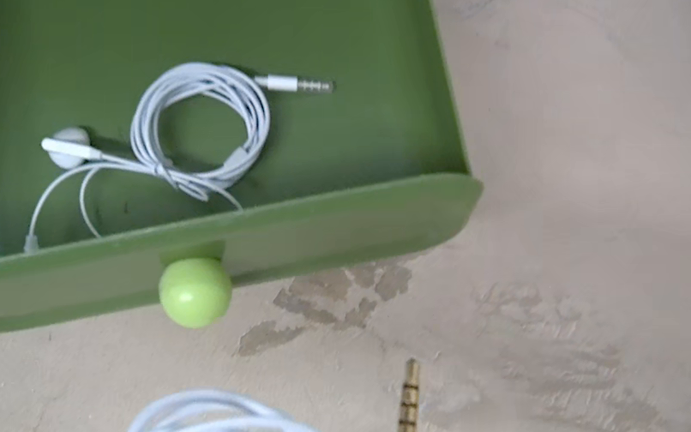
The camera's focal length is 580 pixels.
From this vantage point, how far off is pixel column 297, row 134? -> 9.9 inches.
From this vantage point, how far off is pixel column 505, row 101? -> 13.4 inches.
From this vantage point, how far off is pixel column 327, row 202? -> 7.0 inches.
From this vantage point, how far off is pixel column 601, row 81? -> 13.4 inches.
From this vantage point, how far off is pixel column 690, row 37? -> 13.7 inches.
